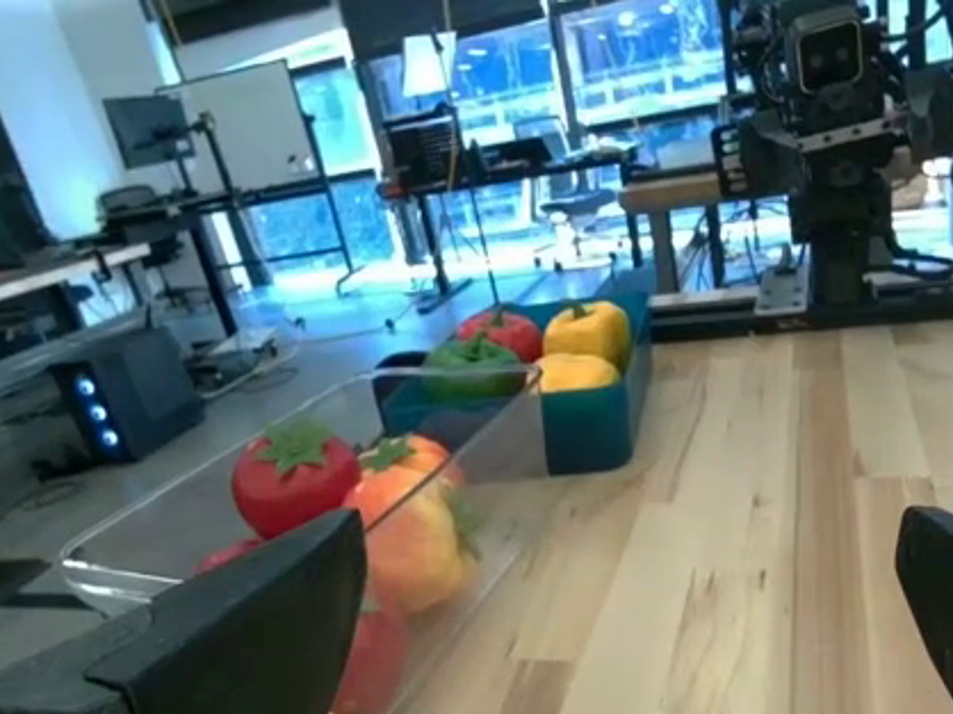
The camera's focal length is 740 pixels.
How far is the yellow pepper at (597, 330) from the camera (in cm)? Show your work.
Actual size: about 6.8 cm
Edges: (552, 321), (630, 338)
Size in pixels = sqrt((630 - 552)^2 + (338 - 321)^2) = 80 px
Distance from the camera = focal length * actual size / size in pixels = 740 * 6.8 / 80 = 62.9 cm
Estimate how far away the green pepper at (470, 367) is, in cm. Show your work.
Actual size: about 6.1 cm
Edges: (443, 371), (520, 361)
Size in pixels = sqrt((520 - 443)^2 + (371 - 361)^2) = 78 px
Distance from the camera = focal length * actual size / size in pixels = 740 * 6.1 / 78 = 57.9 cm
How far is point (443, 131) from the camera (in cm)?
399.9
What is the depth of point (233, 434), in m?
3.280
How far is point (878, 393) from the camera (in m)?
0.564
